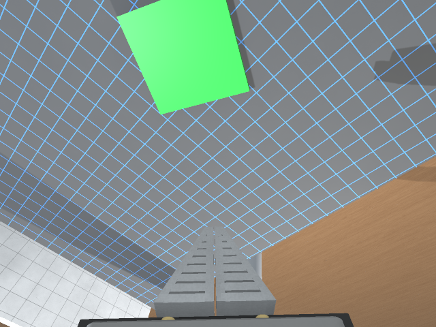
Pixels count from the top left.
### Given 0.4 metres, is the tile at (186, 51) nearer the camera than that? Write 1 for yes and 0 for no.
1

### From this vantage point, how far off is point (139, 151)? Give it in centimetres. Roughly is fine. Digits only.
39

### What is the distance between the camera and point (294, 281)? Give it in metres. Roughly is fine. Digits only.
1.84

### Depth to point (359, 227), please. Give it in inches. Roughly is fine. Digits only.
60

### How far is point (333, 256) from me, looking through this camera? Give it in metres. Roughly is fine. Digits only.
1.66

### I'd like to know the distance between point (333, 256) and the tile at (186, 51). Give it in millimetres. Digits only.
1677

